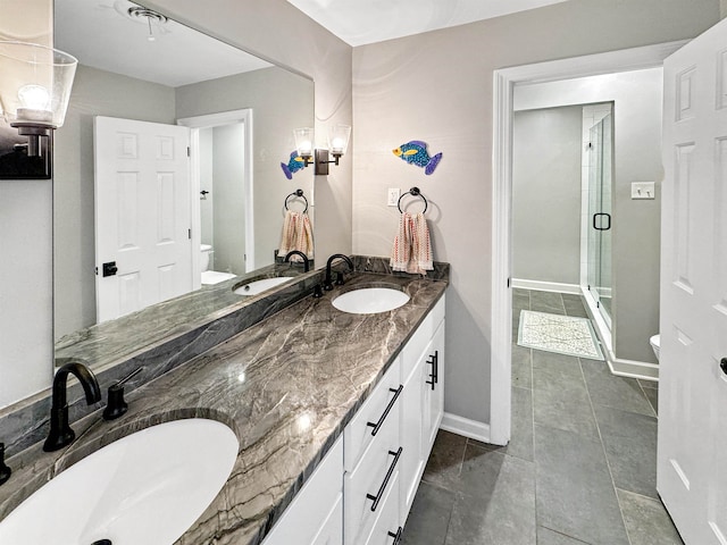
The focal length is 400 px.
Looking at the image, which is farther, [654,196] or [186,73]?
[654,196]

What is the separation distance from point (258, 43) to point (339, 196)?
3.02ft

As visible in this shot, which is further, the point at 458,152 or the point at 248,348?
the point at 458,152

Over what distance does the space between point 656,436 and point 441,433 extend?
1.19 meters

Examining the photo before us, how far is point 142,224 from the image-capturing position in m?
1.22

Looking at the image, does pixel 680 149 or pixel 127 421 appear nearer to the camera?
pixel 127 421

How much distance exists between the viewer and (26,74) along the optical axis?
0.83 meters

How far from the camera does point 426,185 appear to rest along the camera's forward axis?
230 cm

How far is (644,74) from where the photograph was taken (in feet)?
9.16

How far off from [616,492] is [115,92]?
2.50 meters

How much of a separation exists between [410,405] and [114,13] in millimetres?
1603

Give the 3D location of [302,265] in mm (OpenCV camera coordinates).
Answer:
(-317, -39, 2080)

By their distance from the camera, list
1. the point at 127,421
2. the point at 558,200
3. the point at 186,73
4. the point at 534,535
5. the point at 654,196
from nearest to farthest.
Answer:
the point at 127,421 → the point at 186,73 → the point at 534,535 → the point at 654,196 → the point at 558,200

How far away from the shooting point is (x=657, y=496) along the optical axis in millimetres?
1797

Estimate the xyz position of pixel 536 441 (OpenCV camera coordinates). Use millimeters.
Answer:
(970, 945, 2234)

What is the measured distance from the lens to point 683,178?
152 centimetres

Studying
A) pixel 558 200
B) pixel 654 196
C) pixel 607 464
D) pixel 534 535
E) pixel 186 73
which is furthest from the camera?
pixel 558 200

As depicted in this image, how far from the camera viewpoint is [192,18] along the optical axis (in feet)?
4.54

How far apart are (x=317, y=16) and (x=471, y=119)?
0.95 metres

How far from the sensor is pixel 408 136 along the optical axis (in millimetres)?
2324

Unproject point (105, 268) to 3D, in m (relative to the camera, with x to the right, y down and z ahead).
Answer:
(-0.73, -0.01, 1.13)

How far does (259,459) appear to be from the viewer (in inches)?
31.3

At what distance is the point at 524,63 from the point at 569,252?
3819mm
